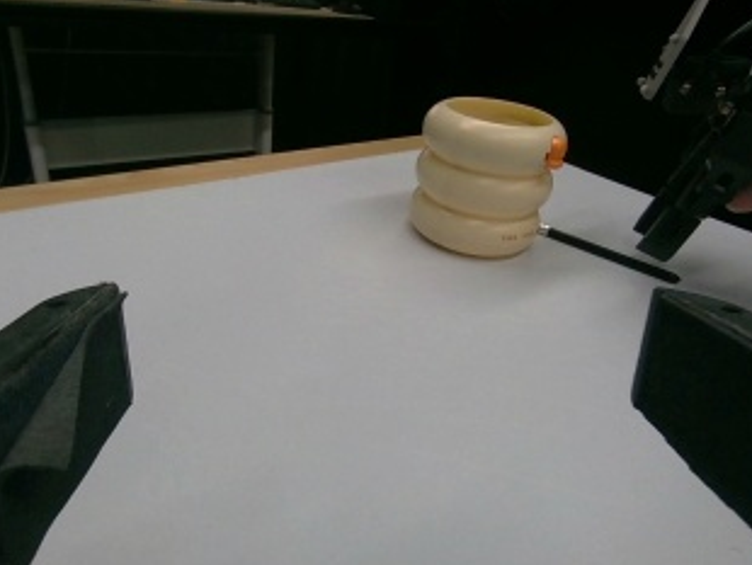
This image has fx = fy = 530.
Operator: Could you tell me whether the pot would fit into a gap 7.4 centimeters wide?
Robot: no
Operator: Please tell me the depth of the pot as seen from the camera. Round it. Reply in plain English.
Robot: Around 36 centimeters.
